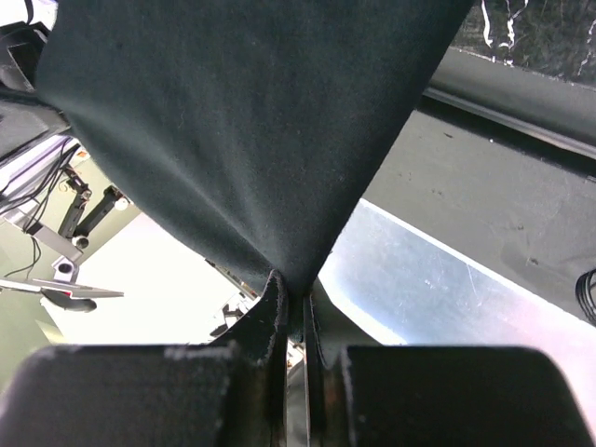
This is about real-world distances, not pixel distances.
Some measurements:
1. distance the spot at pixel <103, 229> and the spot at pixel <263, 248>
120.3 inches
2. How much more remote from the camera is the spot at pixel <103, 229> than the spot at pixel <86, 228>?
56.6 inches
3. Give me the depth of the spot at pixel <205, 269>.
110.0 inches
4. Depth estimate for the spot at pixel <29, 426>, please.
1.2 inches
5. How much farther into the scene does the spot at pixel <505, 220> lie than the spot at pixel <263, 248>?
3.5 inches
6. Estimate how far from the lens the spot at pixel <523, 183> is.
8.0 inches
